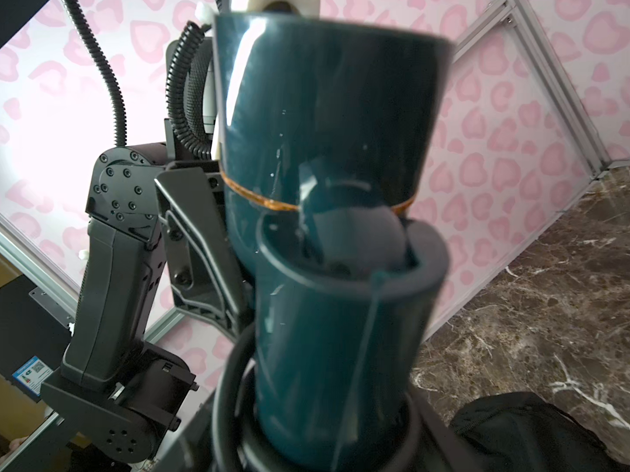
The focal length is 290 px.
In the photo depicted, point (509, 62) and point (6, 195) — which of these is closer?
point (6, 195)

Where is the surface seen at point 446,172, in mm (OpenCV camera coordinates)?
(295, -133, 658)

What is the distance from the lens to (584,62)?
0.566 meters

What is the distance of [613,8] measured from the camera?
47.9 centimetres

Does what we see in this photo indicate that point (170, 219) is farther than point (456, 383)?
No

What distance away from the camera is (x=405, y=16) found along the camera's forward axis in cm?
58.5

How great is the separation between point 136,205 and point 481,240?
0.710 metres

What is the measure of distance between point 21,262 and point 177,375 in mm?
455

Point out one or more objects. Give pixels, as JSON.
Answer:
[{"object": "hanging cord", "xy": [224, 388]}, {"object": "handle", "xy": [331, 352]}]

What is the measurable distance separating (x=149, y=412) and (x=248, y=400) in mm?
318

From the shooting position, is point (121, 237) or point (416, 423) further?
point (121, 237)

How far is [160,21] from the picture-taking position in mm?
541

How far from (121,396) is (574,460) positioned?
46.1 centimetres

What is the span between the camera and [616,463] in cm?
30.9

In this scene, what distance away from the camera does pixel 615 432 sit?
33.7 centimetres

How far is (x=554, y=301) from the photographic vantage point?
49.6cm

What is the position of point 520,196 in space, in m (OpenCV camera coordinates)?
(0.480, -0.087, 0.686)

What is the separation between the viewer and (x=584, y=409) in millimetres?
370
